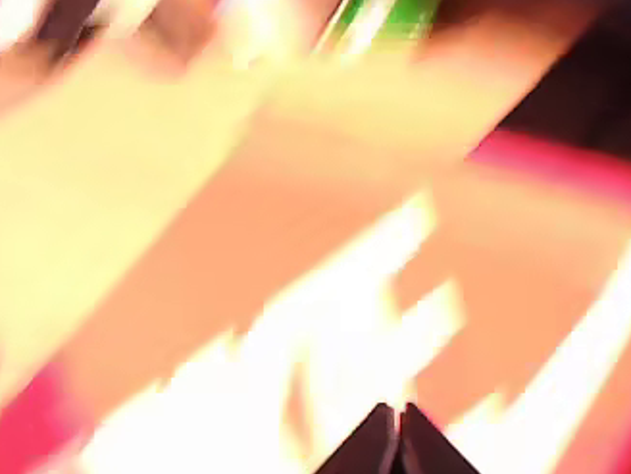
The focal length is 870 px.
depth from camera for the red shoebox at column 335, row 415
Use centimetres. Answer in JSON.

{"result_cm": 28.4}

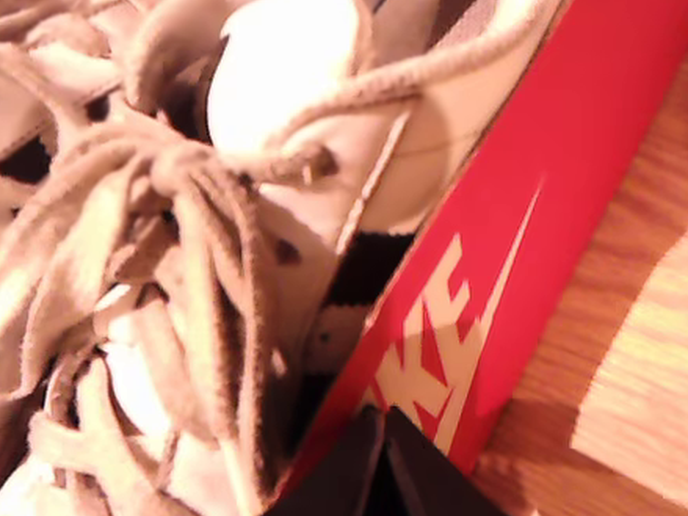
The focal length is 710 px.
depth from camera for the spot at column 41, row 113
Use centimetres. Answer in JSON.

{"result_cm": 13.7}

